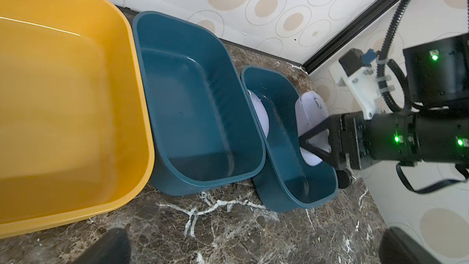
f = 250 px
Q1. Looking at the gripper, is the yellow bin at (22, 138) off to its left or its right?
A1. left

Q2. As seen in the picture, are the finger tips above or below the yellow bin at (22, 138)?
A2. below

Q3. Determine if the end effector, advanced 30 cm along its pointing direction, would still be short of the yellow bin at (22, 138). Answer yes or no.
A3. no

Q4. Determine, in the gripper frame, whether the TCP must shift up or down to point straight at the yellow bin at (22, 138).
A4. down

